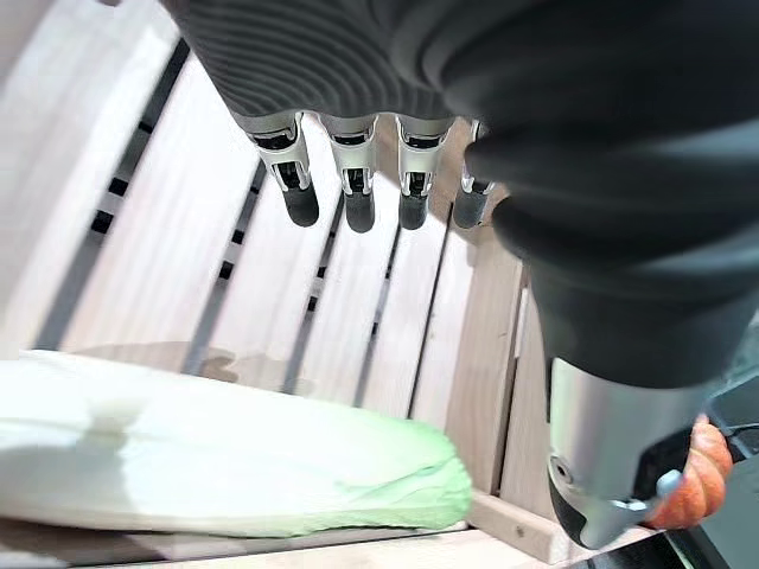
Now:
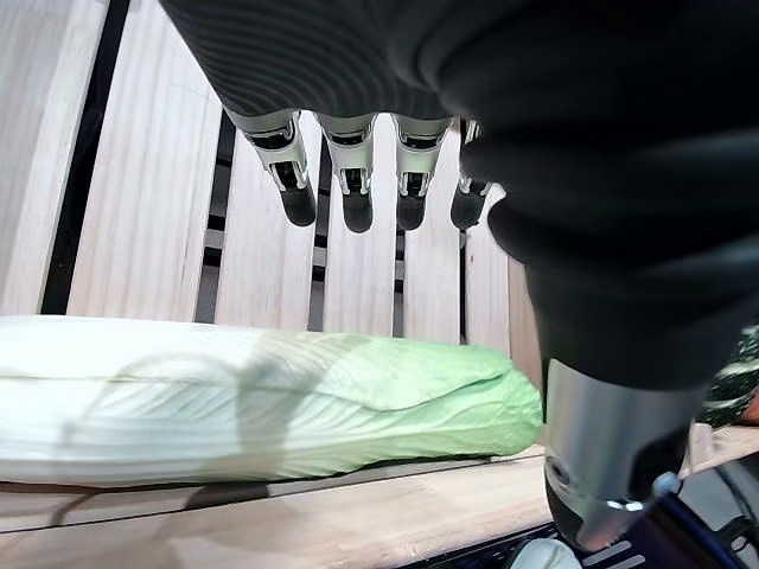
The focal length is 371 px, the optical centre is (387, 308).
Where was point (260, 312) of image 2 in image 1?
[241, 359]
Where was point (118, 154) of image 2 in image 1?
[149, 191]
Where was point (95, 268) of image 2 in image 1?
[98, 294]
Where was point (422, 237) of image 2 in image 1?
[396, 312]
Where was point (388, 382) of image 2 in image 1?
[359, 459]
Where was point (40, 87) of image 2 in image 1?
[92, 112]
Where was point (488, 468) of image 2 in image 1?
[421, 544]
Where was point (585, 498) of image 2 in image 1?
on the gripper
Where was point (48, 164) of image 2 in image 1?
[80, 186]
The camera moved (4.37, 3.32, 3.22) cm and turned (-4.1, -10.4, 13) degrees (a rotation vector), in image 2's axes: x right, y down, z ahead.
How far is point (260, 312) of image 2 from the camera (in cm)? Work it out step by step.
Same point in image 1: (241, 359)
Lens distortion: small
With the camera's turn undone = (241, 359) rotated by (4.1, 10.4, -13) degrees = (326, 353)
Disparity in x = 326 - 260 = 66 px
Pixels from centre = 326 - 387 = -61 px
Depth = (focal length * move right - pixels from centre * move ahead) / disparity = (371 * 4.37 - (-61) * 3.22) / 66 = (1621.27 - (-196.42)) / 66 = 1817.69 / 66 = 27.5 cm
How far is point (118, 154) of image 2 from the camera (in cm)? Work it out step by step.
Same point in image 1: (149, 191)
Lens distortion: small
With the camera's turn undone = (149, 191) rotated by (4.1, 10.4, -13) degrees = (210, 220)
Disparity in x = 210 - 118 = 92 px
Pixels from centre = 210 - 387 = -177 px
Depth = (focal length * move right - pixels from centre * move ahead) / disparity = (371 * 4.37 - (-177) * 3.22) / 92 = (1621.27 - (-569.94)) / 92 = 2191.21 / 92 = 23.8 cm
